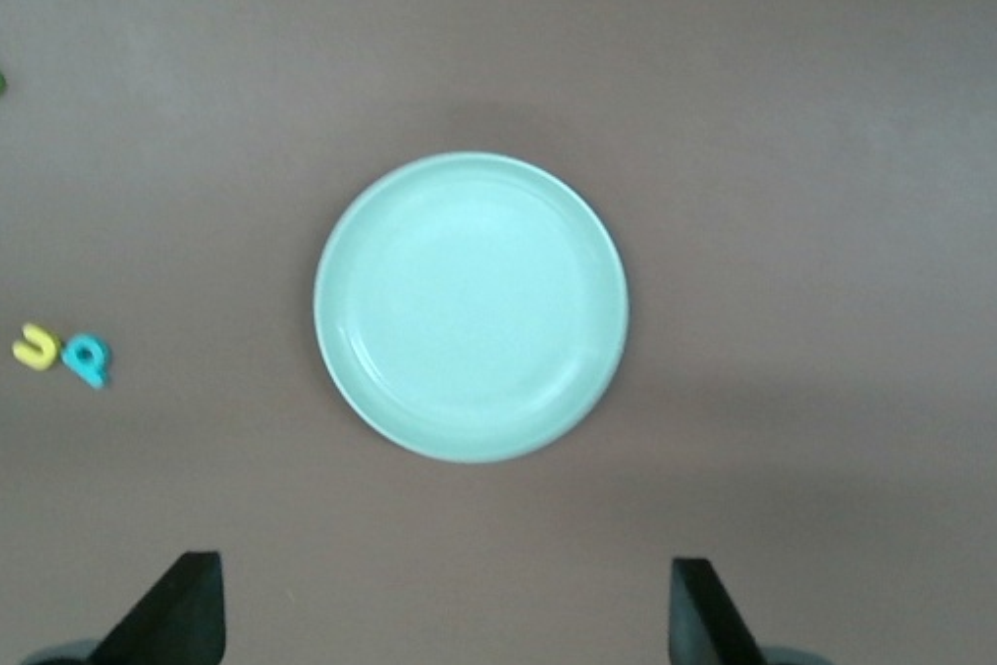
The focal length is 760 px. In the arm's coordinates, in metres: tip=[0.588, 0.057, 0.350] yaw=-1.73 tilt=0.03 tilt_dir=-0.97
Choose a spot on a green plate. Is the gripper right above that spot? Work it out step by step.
Green plate: pixel (470, 306)
Going straight down, the gripper lands at: (470, 338)
Gap right in the image ≈ 0.001 m
Gap up in the image ≈ 0.021 m
Image right, in the arm's axes = (cos(yaw), sin(yaw)) = (cos(-1.73), sin(-1.73)) = (-0.159, -0.987)
Image up, in the arm's axes = (-sin(yaw), cos(yaw)) = (0.987, -0.159)
Move = gap right × image right + gap up × image up = 0.001 × (-0.159, -0.987) + 0.021 × (0.987, -0.159) = (0.021, -0.004) m
Target = tip + move = (0.588, 0.057) + (0.021, -0.004) = (0.609, 0.053) m
Length of the move = √(0.021² + (-0.004)²) = 0.021 m
Lined up (within 0.02 m)? 0.021 ≥ 0.02, so no
